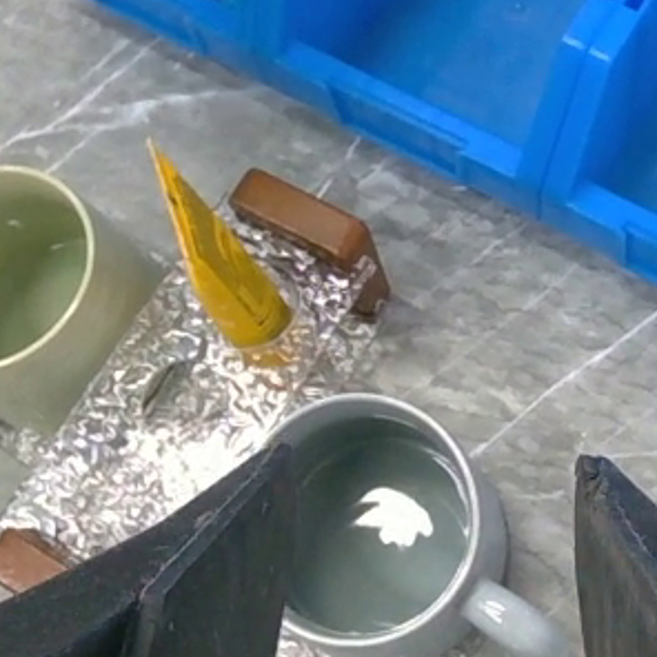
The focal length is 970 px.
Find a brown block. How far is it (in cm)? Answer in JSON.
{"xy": [307, 220], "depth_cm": 39.3}
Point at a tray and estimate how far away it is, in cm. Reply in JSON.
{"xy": [152, 420], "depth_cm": 38.1}
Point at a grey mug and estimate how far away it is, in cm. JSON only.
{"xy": [385, 531], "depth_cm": 42.6}
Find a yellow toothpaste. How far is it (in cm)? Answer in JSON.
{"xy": [218, 260], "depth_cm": 33.3}
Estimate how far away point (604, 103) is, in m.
0.39
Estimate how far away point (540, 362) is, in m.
0.45
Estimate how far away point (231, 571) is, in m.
0.11
